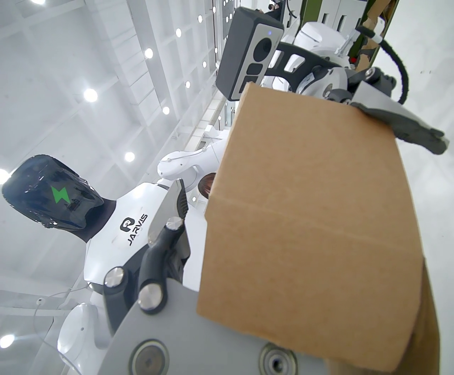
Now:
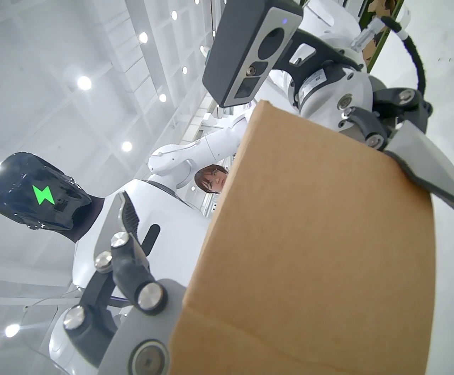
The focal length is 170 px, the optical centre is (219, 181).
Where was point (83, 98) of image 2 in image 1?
[88, 110]
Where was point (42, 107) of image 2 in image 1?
[49, 117]
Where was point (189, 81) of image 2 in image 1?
[192, 95]
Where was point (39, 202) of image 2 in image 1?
[56, 201]
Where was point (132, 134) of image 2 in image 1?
[135, 145]
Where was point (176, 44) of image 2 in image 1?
[179, 59]
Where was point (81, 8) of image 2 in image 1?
[89, 24]
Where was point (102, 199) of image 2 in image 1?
[113, 201]
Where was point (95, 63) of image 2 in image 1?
[102, 76]
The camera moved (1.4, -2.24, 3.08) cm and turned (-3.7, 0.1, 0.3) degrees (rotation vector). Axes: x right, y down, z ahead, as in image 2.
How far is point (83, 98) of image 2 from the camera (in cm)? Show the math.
Same point in image 1: (88, 110)
Lens distortion: too large to triangulate
Depth ≈ 338.5 cm
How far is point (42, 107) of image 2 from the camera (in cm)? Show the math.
Same point in image 1: (49, 117)
Lens distortion: too large to triangulate
Depth ≈ 284.7 cm
